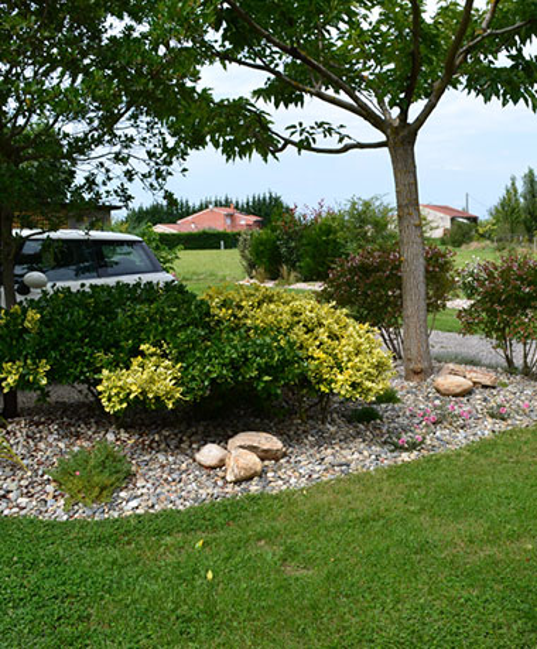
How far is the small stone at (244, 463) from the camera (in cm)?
440.6
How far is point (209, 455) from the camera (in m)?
4.58
